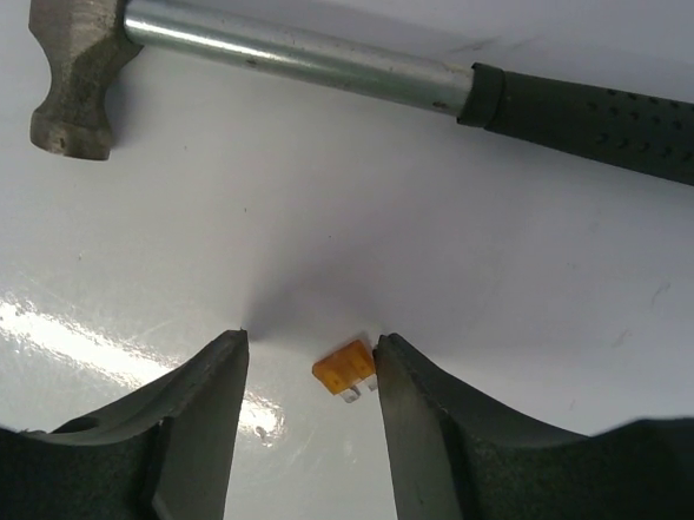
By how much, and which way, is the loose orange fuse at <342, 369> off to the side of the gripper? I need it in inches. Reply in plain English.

Measured left/right from the fingertips, the loose orange fuse at <342, 369> sits 0.5 inches to the right.

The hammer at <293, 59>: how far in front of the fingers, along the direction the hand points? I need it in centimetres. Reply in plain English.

Along the tool axis, the hammer at <293, 59> sits beyond the tool tip by 3.6 centimetres.

